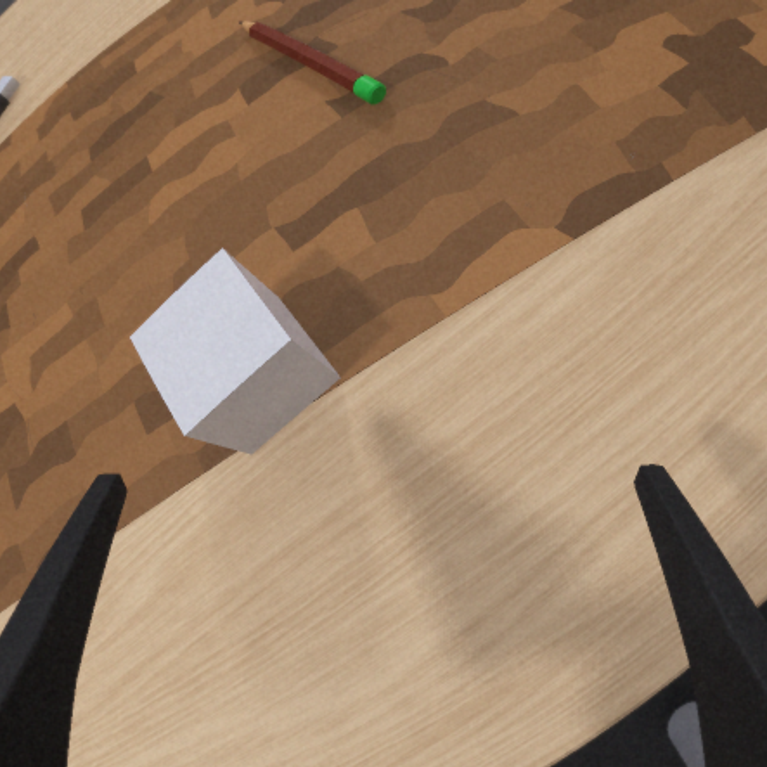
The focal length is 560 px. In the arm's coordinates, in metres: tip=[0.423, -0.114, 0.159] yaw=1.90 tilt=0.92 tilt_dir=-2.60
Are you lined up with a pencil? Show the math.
Pencil: at (319, 63)
Going straight down, the gripper lands at: (436, 498)
Gap right in the picture ≈ -0.040 m
Gap up in the picture ≈ 0.184 m
Picture right, in the arm's axes = (cos(yaw), sin(yaw)) = (cos(1.90), sin(1.90)) = (-0.323, 0.946)
Picture up, in the arm's axes = (-sin(yaw), cos(yaw)) = (-0.946, -0.323)
Move = gap right · picture right + gap up · picture up = -0.040 · (-0.323, 0.946) + 0.184 · (-0.946, -0.323) = (-0.161, -0.097) m
Target = tip + move = (0.423, -0.114) + (-0.161, -0.097) = (0.262, -0.211) m
Length of the move = √((-0.161)² + (-0.097)²) = 0.188 m
Lined up (within 0.02 m)? 0.188 ≥ 0.02, so no
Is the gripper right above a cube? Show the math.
Cube: at (231, 357)
Going straight down, the gripper lands at: (436, 498)
Gap right in the picture ≈ -0.049 m
Gap up in the picture ≈ 0.039 m
Picture right, in the arm's axes = (cos(yaw), sin(yaw)) = (cos(1.90), sin(1.90)) = (-0.323, 0.946)
Picture up, in the arm's axes = (-sin(yaw), cos(yaw)) = (-0.946, -0.323)
Move = gap right · picture right + gap up · picture up = -0.049 · (-0.323, 0.946) + 0.039 · (-0.946, -0.323) = (-0.021, -0.059) m
Target = tip + move = (0.423, -0.114) + (-0.021, -0.059) = (0.402, -0.173) m
Length of the move = √((-0.021)² + (-0.059)²) = 0.063 m
Lined up (within 0.02 m)? 0.063 ≥ 0.02, so no
